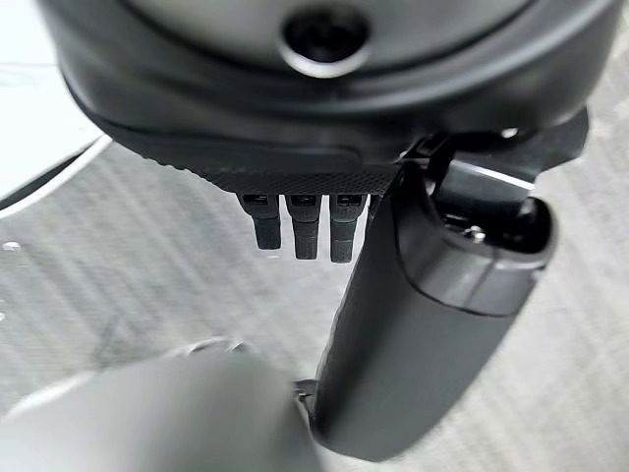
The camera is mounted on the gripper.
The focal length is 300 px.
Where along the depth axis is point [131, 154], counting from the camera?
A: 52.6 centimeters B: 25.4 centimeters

A

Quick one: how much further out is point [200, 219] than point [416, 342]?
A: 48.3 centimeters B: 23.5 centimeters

A

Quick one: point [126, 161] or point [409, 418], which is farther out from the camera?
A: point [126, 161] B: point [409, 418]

A

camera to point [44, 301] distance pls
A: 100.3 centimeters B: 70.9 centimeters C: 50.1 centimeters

C

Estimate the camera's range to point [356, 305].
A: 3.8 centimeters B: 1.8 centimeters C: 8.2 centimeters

C

